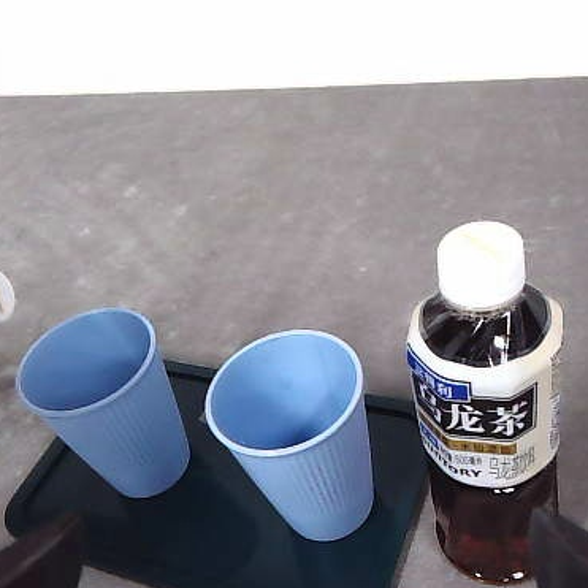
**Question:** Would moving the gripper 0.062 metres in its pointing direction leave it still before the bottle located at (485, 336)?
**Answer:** Yes.

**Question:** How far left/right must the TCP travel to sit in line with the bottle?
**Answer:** 0.065 metres right.

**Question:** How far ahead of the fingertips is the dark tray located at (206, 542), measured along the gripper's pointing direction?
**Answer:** 0.258 metres.

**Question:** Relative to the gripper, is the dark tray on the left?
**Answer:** Yes.

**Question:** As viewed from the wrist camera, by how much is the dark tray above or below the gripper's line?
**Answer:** 0.186 metres down.

